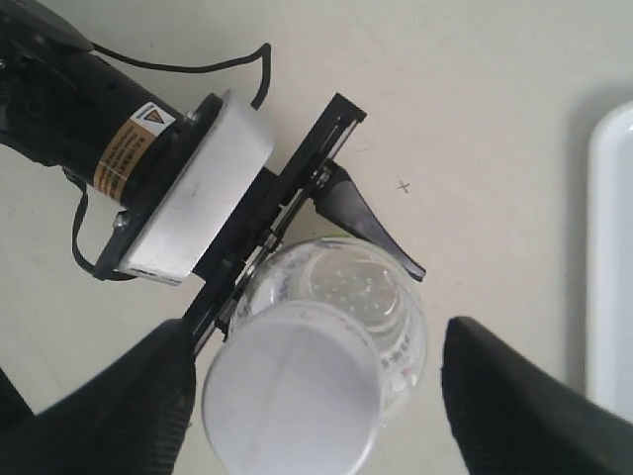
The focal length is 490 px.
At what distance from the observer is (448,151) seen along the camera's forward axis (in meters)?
0.325

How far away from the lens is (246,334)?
0.106m

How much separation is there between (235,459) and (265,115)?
27.3cm

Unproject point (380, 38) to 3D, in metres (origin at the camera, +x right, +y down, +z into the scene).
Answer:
(0.044, -0.123, 0.334)

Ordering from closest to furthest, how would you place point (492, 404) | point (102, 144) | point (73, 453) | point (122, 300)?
1. point (73, 453)
2. point (492, 404)
3. point (102, 144)
4. point (122, 300)

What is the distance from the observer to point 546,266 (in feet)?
1.028

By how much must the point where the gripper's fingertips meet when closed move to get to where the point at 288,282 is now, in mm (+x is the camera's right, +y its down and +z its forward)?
(-10, -13, 35)

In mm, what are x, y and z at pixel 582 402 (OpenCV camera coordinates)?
(44, 30, 81)

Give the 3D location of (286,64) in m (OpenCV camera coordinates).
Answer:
(-0.020, -0.108, 0.344)

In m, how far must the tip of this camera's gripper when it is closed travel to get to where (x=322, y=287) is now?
0.032

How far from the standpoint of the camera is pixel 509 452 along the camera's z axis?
8.4 centimetres

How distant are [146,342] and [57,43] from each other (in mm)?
183

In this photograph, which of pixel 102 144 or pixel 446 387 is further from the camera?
pixel 102 144

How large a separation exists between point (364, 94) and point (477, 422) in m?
0.269

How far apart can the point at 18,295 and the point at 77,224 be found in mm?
74

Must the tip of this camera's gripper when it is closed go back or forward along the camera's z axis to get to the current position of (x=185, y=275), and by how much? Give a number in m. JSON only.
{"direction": "forward", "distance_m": 0.057}

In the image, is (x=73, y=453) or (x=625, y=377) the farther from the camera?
(x=625, y=377)

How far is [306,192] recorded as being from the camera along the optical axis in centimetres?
24.2

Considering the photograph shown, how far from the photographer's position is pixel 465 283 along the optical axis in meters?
0.321

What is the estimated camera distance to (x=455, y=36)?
12.85 inches

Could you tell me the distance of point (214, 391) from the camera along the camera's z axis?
0.105m

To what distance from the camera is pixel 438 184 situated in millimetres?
326

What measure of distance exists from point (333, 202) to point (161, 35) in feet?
0.700

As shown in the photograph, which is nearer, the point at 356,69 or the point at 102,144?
the point at 102,144

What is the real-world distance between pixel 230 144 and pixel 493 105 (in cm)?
21.7

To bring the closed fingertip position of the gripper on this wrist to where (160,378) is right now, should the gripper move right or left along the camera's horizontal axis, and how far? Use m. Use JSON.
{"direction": "left", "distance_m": 0.031}

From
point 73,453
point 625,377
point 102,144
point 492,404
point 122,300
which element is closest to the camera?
point 73,453
